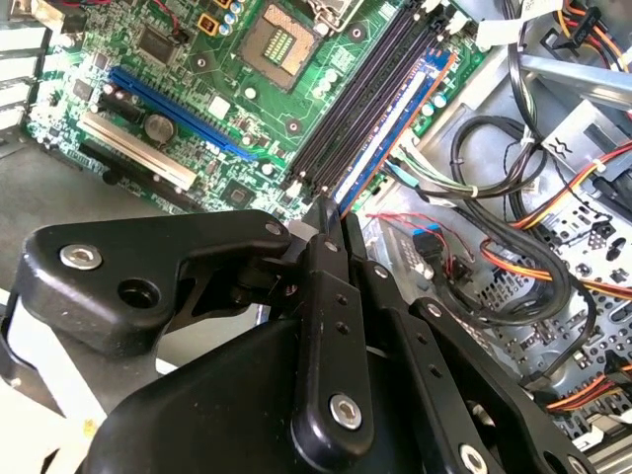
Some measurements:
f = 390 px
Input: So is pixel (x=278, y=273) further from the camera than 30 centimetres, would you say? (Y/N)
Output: N
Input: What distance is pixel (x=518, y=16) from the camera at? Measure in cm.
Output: 22.6 centimetres
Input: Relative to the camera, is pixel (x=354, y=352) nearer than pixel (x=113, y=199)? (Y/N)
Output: Y
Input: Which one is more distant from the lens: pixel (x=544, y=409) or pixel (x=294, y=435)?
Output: Pixel (x=544, y=409)
